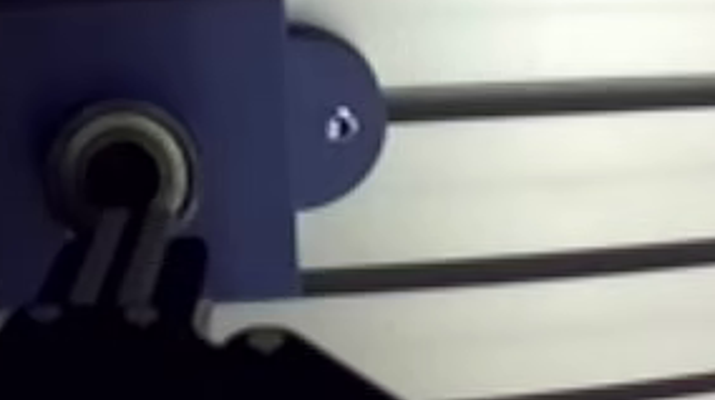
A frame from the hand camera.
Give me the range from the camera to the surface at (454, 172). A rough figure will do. Roughly 25cm
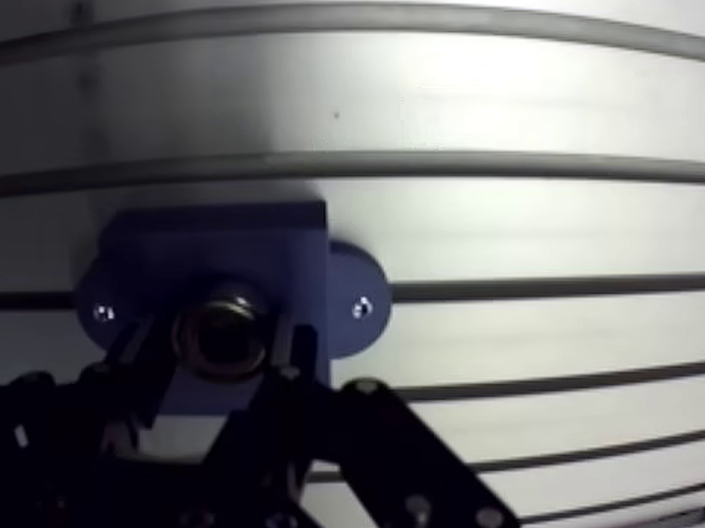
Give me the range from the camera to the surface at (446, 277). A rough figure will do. Roughly 21cm
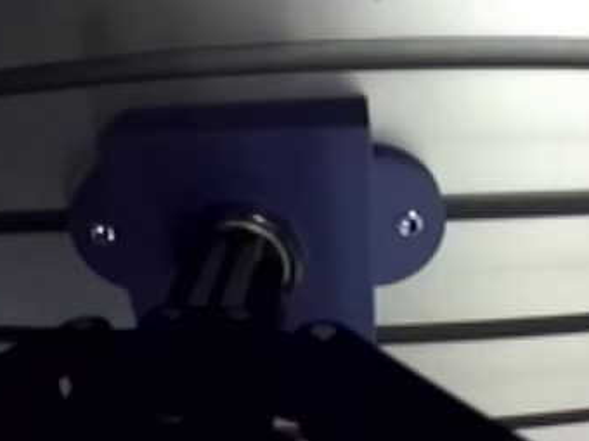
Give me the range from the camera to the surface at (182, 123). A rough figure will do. Roughly 18cm
